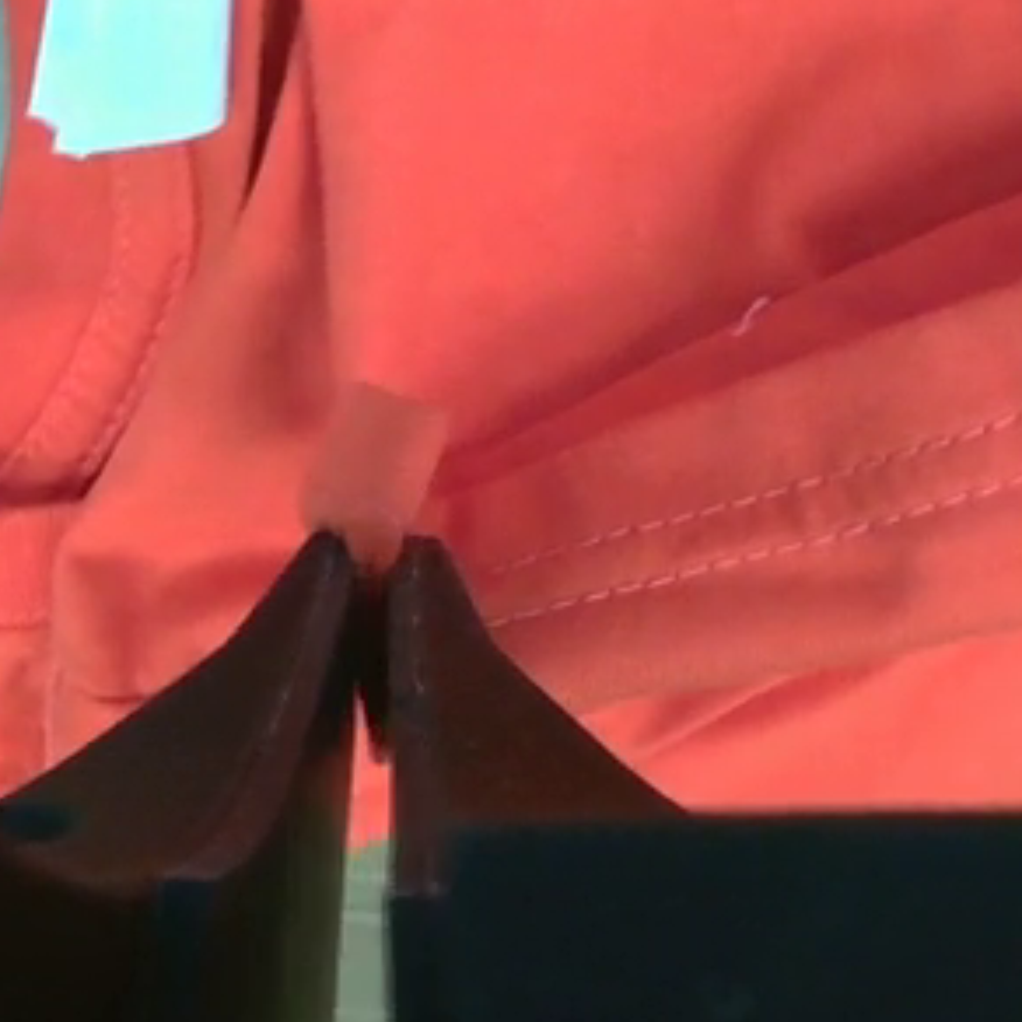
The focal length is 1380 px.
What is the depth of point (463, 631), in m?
0.11
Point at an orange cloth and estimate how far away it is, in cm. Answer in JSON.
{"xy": [894, 29], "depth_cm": 16.2}
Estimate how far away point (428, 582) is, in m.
0.13
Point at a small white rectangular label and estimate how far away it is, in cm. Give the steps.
Pixel: (131, 64)
Edges: (48, 12), (230, 22)
Apparent span = sqrt((230 - 48)**2 + (22 - 12)**2) = 182 px
Physical span ~ 1.9 cm
Distance = focal length * physical span / apparent span = 1380 * 1.9 / 182 = 14.4 cm
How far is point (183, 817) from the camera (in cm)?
7.5
